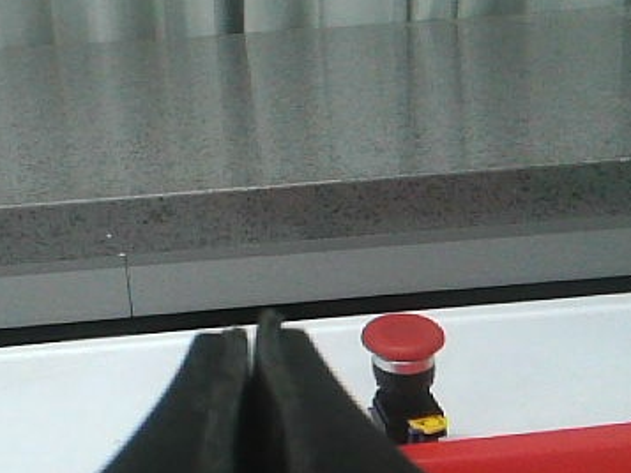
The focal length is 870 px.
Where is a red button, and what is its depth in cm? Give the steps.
Location: (395, 336)
Edges: (363, 337), (444, 337)
Apparent size = 444 - 363 = 81 px
Actual size: about 3.7 cm
Distance from the camera = focal length * actual size / apparent size = 870 * 3.7 / 81 = 39.7 cm
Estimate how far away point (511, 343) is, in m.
0.54
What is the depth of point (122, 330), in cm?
57.5
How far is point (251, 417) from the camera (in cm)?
10.3
